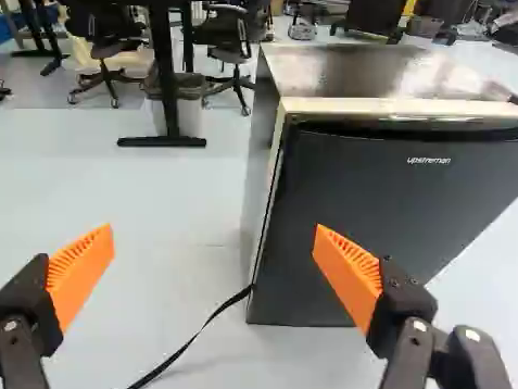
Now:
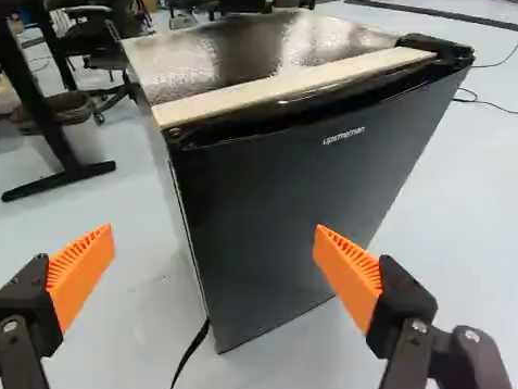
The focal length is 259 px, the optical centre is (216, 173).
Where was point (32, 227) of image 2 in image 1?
[132, 170]
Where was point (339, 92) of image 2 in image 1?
[436, 124]
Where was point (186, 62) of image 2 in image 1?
[314, 71]
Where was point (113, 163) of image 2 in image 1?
[204, 141]
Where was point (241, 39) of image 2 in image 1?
[366, 63]
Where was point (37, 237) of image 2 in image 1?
[134, 179]
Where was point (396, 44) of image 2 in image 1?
[509, 99]
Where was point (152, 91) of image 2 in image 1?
[283, 87]
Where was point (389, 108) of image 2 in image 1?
[481, 150]
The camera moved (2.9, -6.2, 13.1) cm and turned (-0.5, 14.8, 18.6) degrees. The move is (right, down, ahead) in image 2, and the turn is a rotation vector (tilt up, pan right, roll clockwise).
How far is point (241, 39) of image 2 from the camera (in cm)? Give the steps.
Match in image 1: (366, 63)
Lens distortion: small
Corrected for the turn = (366, 63) rotated by (0.5, -14.8, -18.6) degrees = (250, 42)
Shift in x = 250 - 241 = 9 px, too small to triangulate
Estimated depth ≈ 48.5 cm
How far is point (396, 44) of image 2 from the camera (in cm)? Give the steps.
Match in image 1: (509, 99)
Lens distortion: too large to triangulate
Estimated depth ≈ 42.0 cm
